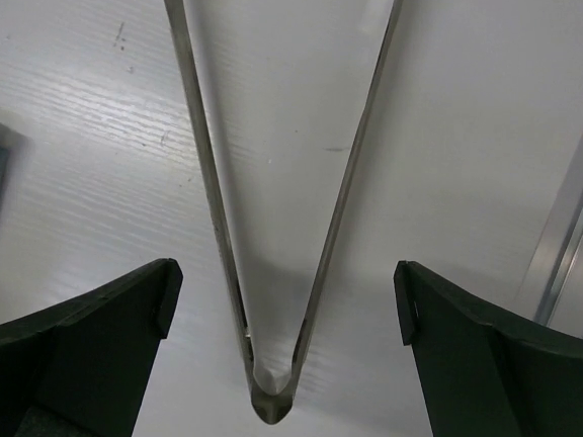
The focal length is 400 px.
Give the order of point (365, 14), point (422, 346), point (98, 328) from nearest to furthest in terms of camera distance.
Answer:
point (98, 328) < point (422, 346) < point (365, 14)

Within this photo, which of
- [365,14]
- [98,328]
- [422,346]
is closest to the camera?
[98,328]

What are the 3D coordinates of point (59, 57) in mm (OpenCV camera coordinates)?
(-116, -81, 199)

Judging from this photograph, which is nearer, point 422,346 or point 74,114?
point 422,346

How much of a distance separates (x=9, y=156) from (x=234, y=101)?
0.120 meters

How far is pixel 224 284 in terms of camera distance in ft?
0.675

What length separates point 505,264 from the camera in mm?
197

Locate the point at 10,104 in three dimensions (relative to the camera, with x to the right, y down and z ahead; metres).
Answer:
(-0.143, -0.058, 0.203)

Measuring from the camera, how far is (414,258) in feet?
0.654

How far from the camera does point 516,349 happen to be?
0.227 feet

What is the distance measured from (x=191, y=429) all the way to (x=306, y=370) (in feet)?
0.232

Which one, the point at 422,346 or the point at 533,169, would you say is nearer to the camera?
the point at 422,346

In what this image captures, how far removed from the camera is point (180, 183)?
20.2 centimetres

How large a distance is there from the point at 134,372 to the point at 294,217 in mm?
105

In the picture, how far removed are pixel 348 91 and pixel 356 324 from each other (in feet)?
0.385

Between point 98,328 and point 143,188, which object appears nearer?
point 98,328

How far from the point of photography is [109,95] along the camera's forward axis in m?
0.200

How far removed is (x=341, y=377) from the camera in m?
0.207

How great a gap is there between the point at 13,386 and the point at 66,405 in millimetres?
18

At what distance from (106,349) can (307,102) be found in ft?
0.462

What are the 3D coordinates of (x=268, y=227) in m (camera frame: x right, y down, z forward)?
(-0.011, 0.004, 0.202)

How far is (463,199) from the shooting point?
0.642ft

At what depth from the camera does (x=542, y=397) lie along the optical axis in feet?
0.201
